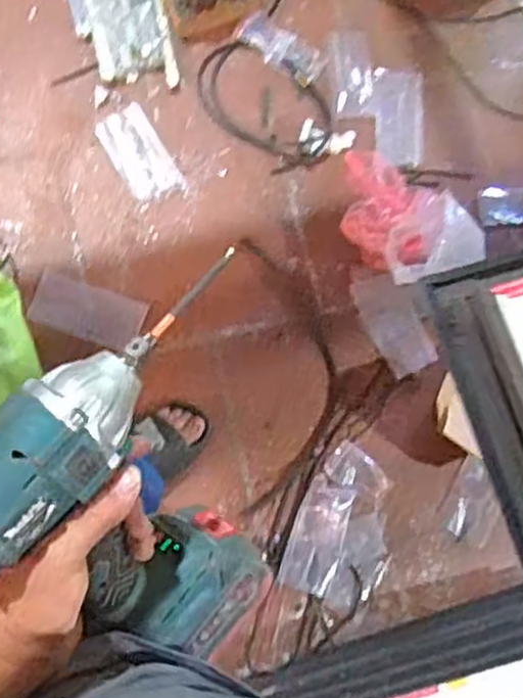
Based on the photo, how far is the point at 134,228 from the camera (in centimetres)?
134.0

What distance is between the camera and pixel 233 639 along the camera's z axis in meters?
1.239

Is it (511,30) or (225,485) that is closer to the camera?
(225,485)

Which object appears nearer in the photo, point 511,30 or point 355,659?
point 355,659

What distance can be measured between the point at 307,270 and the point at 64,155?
49.0cm

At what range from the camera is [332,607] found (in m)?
1.270

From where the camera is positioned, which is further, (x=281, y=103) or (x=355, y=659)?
(x=281, y=103)

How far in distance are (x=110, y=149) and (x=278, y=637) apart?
34.97 inches

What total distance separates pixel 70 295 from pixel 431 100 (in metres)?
0.805

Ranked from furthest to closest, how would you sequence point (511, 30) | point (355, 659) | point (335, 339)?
point (511, 30)
point (335, 339)
point (355, 659)

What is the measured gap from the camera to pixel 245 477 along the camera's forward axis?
4.290 ft

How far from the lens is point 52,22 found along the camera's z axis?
141.3 centimetres

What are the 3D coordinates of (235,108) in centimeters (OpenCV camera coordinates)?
(-4.9, -45.0, 140.7)

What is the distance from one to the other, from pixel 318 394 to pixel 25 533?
96.2 centimetres

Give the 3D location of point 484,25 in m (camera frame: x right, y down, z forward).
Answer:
(0.437, -0.635, 1.485)

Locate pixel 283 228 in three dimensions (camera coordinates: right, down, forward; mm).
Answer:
(39, -218, 1369)

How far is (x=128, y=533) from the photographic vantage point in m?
0.469

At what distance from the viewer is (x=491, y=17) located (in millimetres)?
1485

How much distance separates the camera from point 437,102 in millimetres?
1503

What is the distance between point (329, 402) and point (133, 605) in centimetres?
85.9

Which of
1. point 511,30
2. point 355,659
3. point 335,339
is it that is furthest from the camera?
point 511,30

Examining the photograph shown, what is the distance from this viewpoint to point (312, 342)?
4.419 ft

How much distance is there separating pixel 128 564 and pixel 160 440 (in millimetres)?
743
